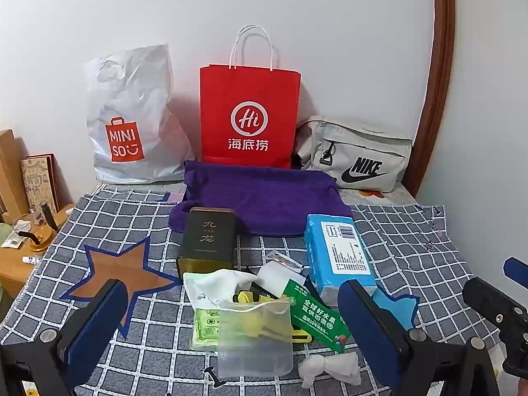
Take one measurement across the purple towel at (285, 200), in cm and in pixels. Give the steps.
Actual span ≈ 34.5 cm
Endpoints: (183, 196), (344, 203)
Apparent span = √((344 - 183)² + (203 - 196)²) = 161 px
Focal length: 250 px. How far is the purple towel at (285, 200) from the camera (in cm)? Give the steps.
Depth = focal length × actual span / apparent span = 250 × 34.5 / 161 = 53.6 cm
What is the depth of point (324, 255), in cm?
35.5
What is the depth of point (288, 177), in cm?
61.5
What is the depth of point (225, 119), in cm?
56.0
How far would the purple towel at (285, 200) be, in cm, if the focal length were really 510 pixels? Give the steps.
Depth = focal length × actual span / apparent span = 510 × 34.5 / 161 = 109.3 cm
